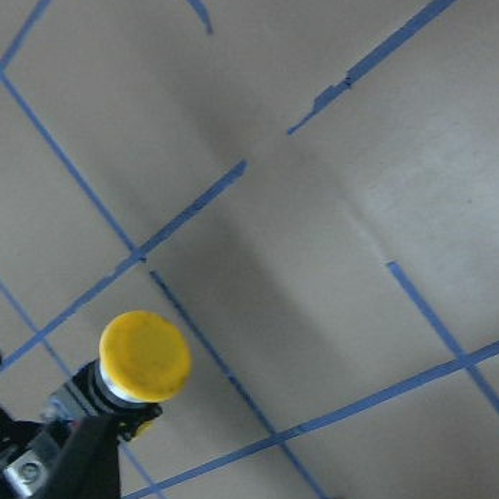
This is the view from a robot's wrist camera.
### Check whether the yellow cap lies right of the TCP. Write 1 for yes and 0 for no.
0

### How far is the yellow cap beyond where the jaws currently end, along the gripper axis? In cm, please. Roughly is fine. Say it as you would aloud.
Twenty-eight centimetres

